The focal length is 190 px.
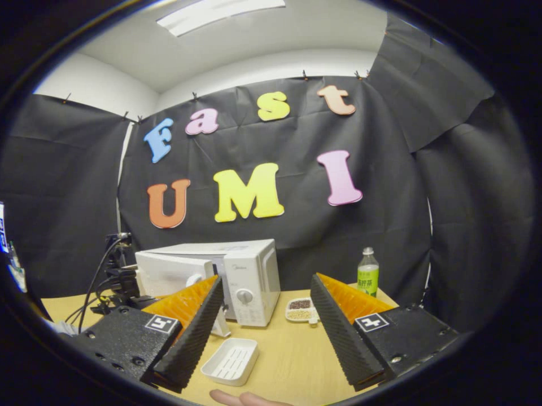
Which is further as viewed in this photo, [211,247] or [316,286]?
[211,247]

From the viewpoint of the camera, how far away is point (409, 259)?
0.633 metres

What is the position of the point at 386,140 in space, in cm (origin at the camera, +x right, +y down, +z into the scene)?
(61.5, -37.8, 76.0)

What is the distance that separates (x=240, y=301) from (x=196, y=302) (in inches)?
14.87

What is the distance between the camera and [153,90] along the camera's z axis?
60.35 inches

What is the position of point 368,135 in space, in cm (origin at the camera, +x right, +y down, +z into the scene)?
(52.2, -40.7, 79.3)

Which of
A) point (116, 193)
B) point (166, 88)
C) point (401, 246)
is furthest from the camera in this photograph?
point (166, 88)

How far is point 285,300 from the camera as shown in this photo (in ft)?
1.902

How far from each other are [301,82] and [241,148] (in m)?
0.692

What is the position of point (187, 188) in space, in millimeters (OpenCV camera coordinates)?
(-468, -98, 936)

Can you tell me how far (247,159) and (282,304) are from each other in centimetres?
78.6

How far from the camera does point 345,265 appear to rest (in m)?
0.756

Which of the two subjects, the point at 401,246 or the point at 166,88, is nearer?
the point at 401,246

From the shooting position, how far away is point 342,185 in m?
0.808

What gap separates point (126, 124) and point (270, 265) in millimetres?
1635

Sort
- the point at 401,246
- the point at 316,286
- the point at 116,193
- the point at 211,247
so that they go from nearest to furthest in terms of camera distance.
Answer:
the point at 316,286
the point at 211,247
the point at 401,246
the point at 116,193

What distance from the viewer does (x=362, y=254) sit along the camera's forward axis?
0.748m

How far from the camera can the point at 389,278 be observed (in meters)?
0.655

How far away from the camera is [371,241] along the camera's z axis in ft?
2.420

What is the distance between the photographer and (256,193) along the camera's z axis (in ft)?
2.906

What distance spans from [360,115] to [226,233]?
1.030 m

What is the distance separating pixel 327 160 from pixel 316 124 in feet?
0.815

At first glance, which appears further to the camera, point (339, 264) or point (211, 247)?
point (339, 264)
